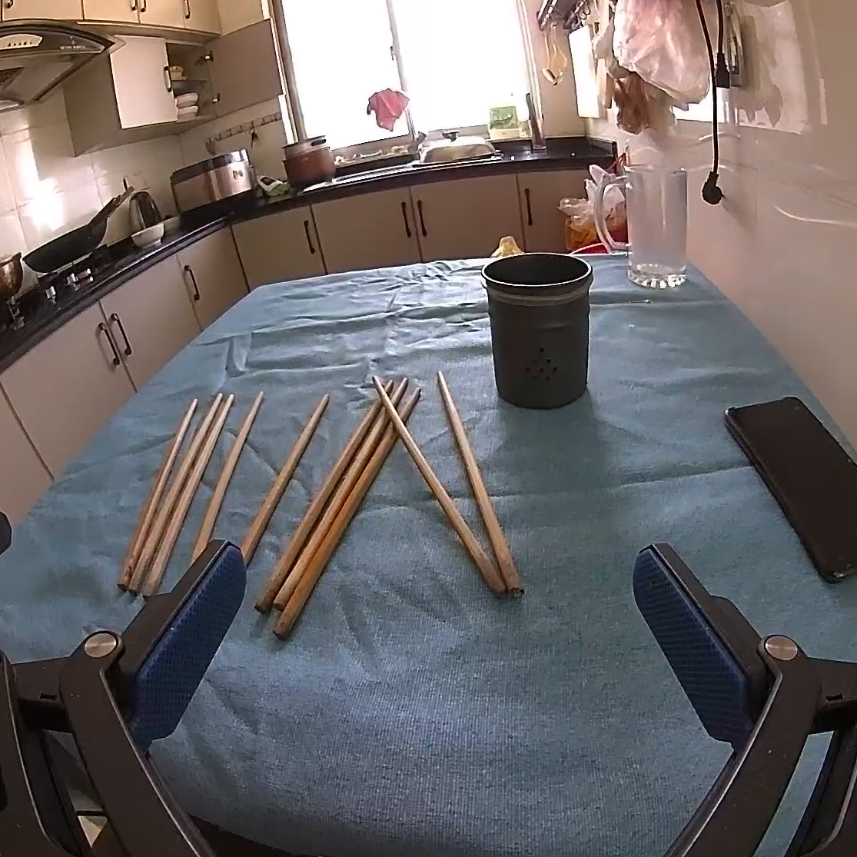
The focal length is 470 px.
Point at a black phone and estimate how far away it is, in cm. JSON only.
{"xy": [829, 496], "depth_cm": 21.5}
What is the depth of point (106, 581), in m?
0.247
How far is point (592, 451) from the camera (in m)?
0.305
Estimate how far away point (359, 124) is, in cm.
191.3
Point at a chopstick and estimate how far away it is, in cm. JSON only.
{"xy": [505, 558], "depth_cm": 23.2}
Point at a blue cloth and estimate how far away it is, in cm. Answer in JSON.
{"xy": [432, 725], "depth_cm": 16.8}
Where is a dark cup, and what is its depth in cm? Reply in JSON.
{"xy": [539, 294], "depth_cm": 30.2}
